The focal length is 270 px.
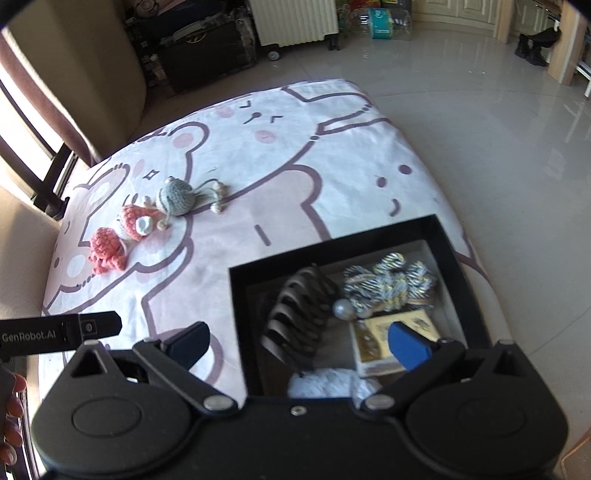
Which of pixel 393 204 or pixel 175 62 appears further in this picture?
pixel 175 62

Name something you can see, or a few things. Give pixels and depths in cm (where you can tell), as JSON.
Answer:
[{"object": "pink-hatted doll", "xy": [136, 223], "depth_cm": 32.1}, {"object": "striped rope knot", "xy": [388, 280]}, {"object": "grey doll", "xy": [176, 196], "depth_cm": 32.8}, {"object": "octopus", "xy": [107, 251], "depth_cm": 32.2}, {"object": "white radiator", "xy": [295, 18]}, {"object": "tiled floor", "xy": [498, 129], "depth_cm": 58.9}]

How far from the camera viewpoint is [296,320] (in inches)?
8.23

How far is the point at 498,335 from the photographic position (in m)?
0.23

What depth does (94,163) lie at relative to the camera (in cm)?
53.9

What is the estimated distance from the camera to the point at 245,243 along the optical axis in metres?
0.32

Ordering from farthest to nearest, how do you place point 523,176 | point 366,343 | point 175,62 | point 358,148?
point 175,62
point 523,176
point 358,148
point 366,343

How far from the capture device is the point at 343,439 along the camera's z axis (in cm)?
4.5

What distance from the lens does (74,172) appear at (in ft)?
2.15

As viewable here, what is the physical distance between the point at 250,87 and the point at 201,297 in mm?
865

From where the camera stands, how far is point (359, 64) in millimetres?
840

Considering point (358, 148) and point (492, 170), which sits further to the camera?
point (492, 170)

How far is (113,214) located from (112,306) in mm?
182

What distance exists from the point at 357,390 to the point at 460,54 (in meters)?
1.43

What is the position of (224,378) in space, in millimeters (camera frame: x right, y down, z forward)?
(-77, 124, 251)

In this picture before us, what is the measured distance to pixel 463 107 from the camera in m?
0.65

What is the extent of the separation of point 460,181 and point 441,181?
4.6cm

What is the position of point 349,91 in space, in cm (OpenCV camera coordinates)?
(9.2, -31.2, 44.8)
